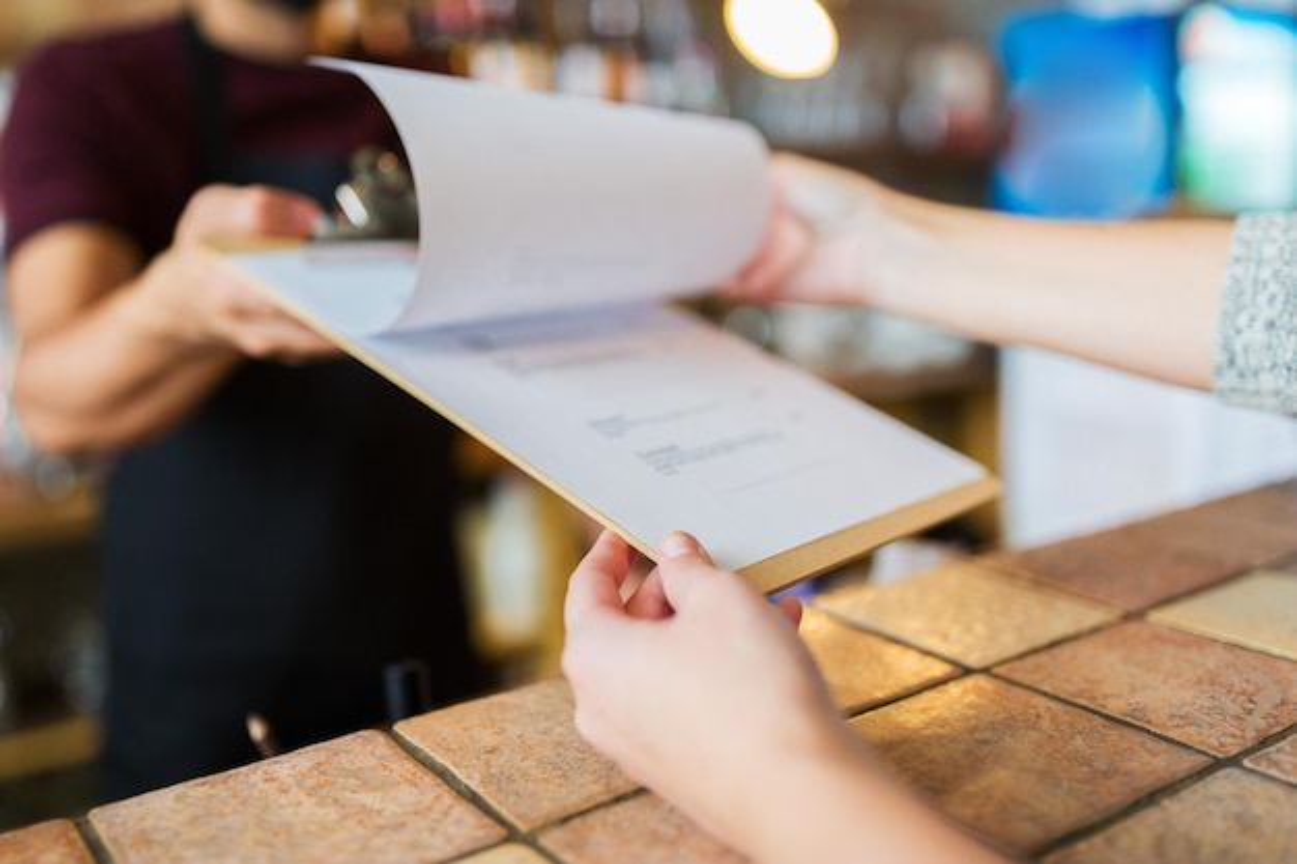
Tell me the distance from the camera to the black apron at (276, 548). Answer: 1.83 meters
